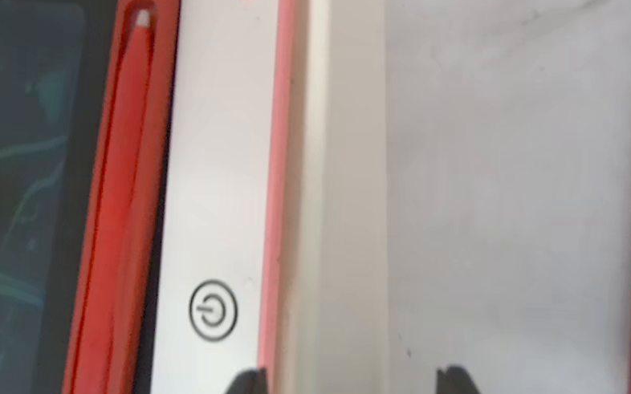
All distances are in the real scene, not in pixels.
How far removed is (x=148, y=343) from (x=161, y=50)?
64 millimetres

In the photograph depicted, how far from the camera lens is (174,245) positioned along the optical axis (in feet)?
0.44

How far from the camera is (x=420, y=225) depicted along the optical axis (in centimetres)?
13.1

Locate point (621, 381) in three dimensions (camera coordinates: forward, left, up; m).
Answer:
(0.118, -0.065, -0.035)

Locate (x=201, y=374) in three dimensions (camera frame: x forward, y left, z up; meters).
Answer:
(0.134, 0.025, -0.036)

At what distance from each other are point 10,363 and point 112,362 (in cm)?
2.9

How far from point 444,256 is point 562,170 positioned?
0.107 feet

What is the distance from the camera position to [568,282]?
0.12 meters

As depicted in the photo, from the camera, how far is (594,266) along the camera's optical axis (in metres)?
0.12

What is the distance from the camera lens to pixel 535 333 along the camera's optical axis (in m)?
0.12

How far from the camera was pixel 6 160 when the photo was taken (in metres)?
0.14

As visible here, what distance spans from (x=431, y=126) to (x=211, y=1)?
2.36 inches

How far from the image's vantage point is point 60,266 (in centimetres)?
13.8

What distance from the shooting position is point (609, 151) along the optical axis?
115 mm

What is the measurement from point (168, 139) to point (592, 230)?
3.90 inches

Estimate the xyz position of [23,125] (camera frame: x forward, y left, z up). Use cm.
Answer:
(14.0, 7.3, 1.8)

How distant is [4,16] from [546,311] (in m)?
0.15

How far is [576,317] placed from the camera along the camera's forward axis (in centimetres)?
12.0
